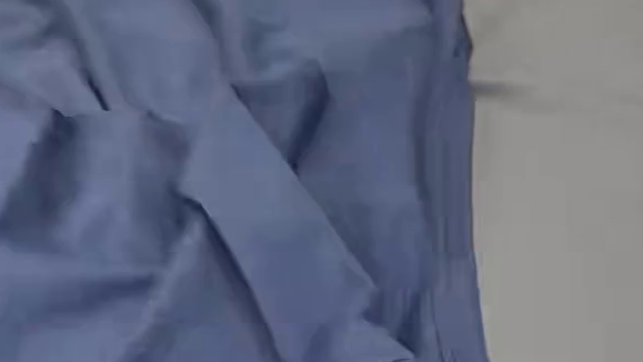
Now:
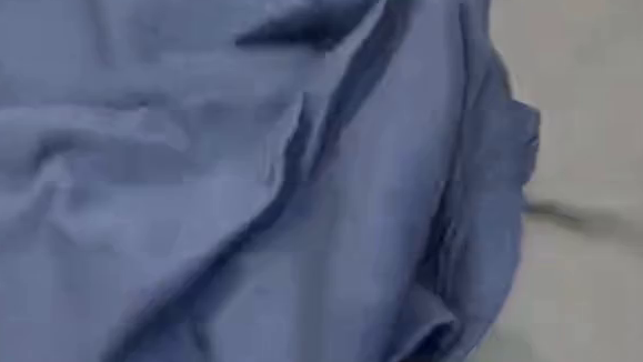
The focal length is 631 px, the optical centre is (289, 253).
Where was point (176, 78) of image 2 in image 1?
[259, 31]
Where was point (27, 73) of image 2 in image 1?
[166, 33]
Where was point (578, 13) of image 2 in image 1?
[487, 4]
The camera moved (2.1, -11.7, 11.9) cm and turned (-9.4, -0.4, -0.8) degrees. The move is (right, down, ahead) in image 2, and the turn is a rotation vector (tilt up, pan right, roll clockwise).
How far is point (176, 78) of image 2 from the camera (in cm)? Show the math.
Same point in image 1: (259, 31)
Lens distortion: too large to triangulate
Depth ≈ 17.6 cm
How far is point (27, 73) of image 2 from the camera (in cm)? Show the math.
Same point in image 1: (166, 33)
Lens distortion: too large to triangulate
Depth ≈ 18.7 cm
